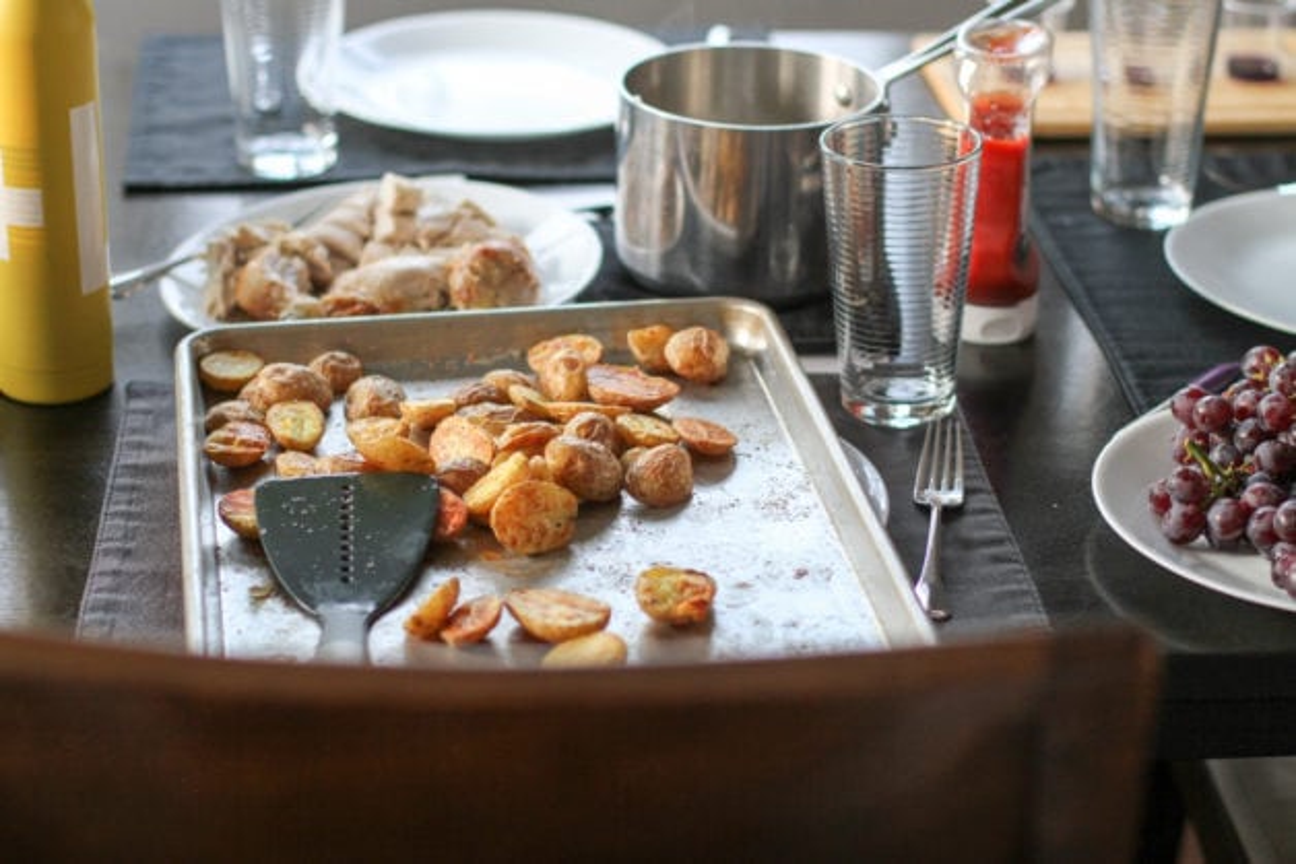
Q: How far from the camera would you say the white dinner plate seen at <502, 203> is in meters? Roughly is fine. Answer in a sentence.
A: The range from the camera to the white dinner plate seen at <502, 203> is 1.7 meters.
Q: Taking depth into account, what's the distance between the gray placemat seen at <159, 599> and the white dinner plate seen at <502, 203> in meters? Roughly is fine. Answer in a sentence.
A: Going straight from the gray placemat seen at <159, 599> to the white dinner plate seen at <502, 203> covers 0.5 meters.
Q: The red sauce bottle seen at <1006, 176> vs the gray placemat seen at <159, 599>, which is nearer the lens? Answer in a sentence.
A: Comparing how far the red sauce bottle seen at <1006, 176> and the gray placemat seen at <159, 599> are from the camera, the nearer is the gray placemat.
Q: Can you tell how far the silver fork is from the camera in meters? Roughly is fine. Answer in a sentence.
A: The z-distance from the camera to the silver fork is 1.4 meters.
